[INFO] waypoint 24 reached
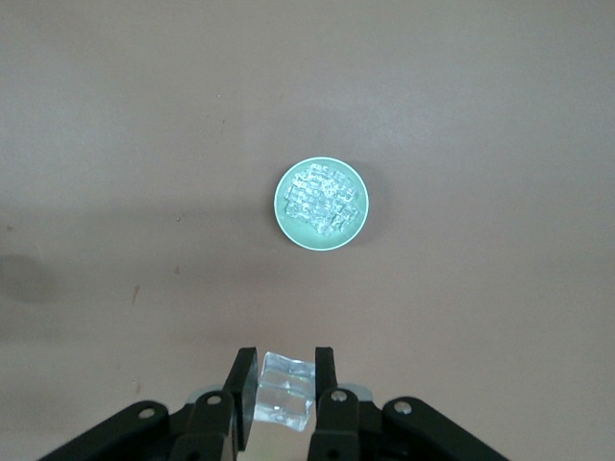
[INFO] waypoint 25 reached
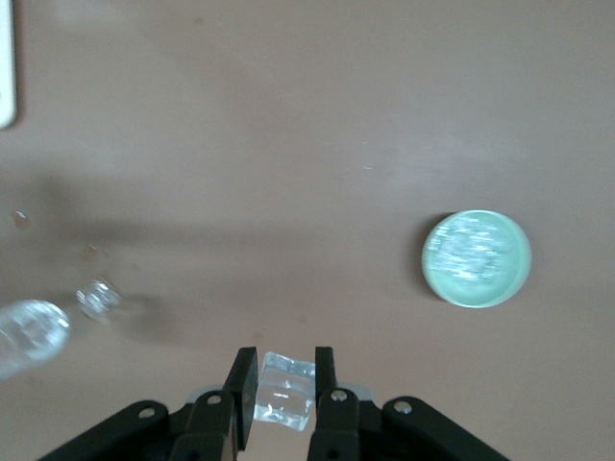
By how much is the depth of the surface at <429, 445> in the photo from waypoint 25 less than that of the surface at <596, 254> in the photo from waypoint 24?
49.5 cm

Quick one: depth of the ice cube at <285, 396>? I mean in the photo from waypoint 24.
approximately 17.4 cm

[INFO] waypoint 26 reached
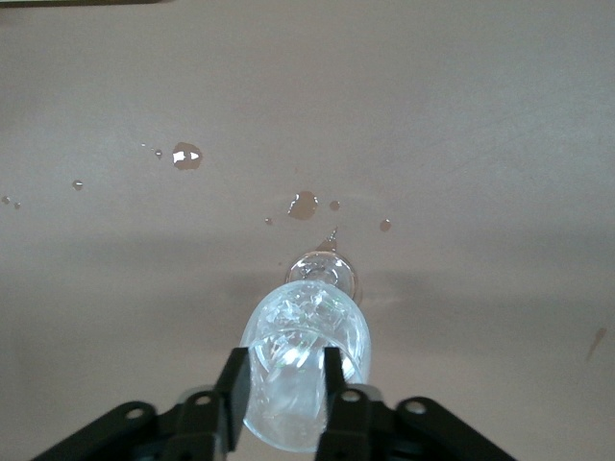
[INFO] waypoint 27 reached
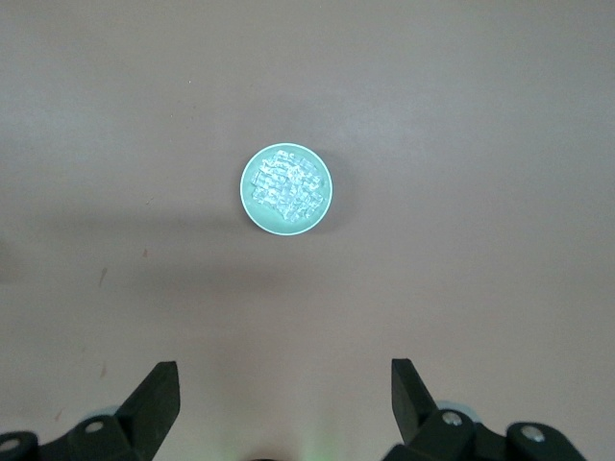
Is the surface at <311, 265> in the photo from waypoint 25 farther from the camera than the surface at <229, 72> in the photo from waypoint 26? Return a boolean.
true

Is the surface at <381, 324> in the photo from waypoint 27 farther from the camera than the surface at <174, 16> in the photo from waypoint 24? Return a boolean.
true

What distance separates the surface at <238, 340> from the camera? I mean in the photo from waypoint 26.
approximately 38.6 cm

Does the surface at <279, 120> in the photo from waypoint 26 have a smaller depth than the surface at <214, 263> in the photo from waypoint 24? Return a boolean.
true

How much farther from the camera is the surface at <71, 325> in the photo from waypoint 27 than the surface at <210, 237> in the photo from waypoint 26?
26.3 cm

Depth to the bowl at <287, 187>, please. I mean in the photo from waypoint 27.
approximately 56.8 cm

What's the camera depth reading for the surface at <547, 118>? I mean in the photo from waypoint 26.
approximately 33.4 cm

